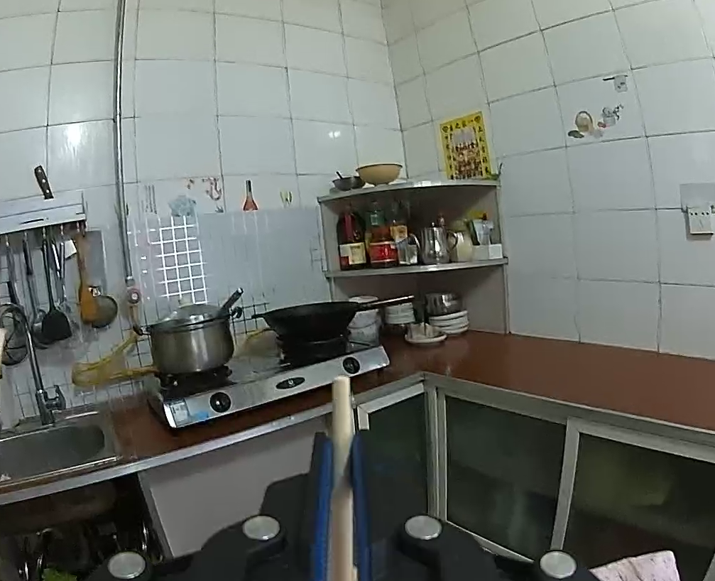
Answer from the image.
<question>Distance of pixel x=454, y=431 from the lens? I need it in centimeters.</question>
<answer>Roughly 134.1 cm.</answer>
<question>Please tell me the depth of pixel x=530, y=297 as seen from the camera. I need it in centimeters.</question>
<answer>165.3 cm.</answer>
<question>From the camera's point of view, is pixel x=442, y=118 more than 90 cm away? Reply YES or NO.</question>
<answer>YES</answer>
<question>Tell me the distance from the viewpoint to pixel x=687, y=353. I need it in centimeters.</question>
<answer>114.3 cm.</answer>
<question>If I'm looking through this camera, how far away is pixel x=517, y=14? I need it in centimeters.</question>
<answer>Close to 143.9 cm.</answer>
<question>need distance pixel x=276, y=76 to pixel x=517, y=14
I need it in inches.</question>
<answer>Looks like 40.9 in.</answer>
